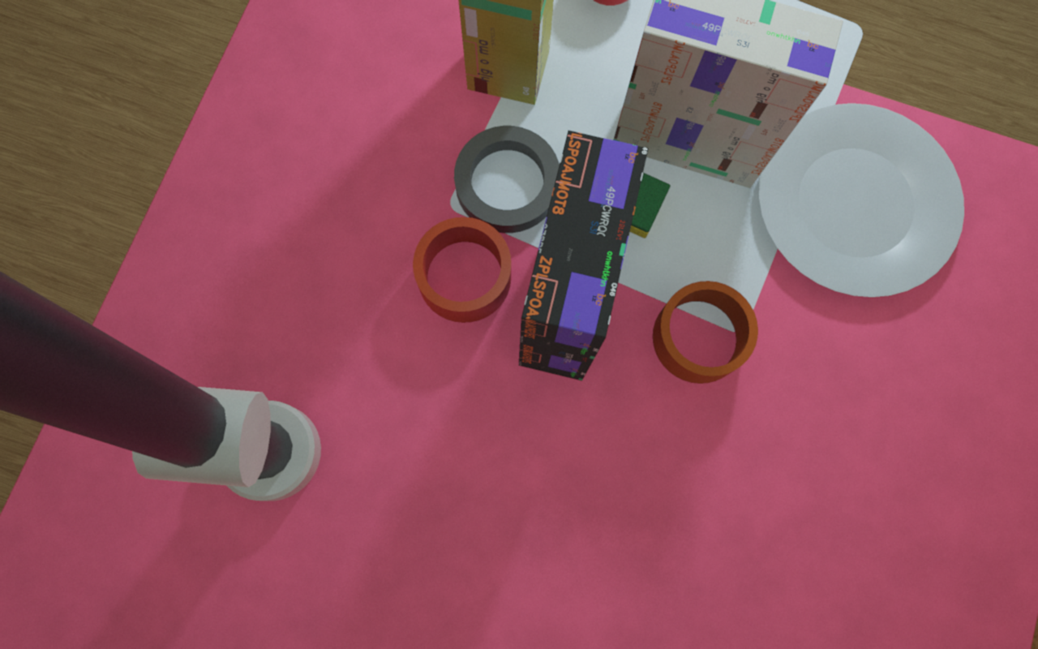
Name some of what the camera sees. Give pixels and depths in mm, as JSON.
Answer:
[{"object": "plate", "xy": [862, 200], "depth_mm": 865}]

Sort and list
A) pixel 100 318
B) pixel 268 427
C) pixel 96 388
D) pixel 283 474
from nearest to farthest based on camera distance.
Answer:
pixel 96 388 → pixel 268 427 → pixel 283 474 → pixel 100 318

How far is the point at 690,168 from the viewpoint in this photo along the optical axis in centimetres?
86.9

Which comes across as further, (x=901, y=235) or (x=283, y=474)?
(x=901, y=235)

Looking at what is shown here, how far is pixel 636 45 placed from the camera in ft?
2.974

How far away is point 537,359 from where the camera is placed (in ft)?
2.529

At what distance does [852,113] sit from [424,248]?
475mm

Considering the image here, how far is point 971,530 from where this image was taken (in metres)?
0.797

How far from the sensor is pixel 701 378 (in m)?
0.795

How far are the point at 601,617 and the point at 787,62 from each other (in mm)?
516

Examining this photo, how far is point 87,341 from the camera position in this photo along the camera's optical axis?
1.305ft

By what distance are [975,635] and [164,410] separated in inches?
29.16

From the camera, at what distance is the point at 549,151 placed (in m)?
0.852

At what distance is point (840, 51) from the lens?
2.978 feet

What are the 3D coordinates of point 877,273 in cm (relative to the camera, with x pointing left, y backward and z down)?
(-36.5, -84.0, -5.2)

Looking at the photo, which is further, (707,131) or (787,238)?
(787,238)

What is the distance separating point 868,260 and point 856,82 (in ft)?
3.729

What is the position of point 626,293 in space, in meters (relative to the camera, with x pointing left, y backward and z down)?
(-0.110, -0.845, -0.032)
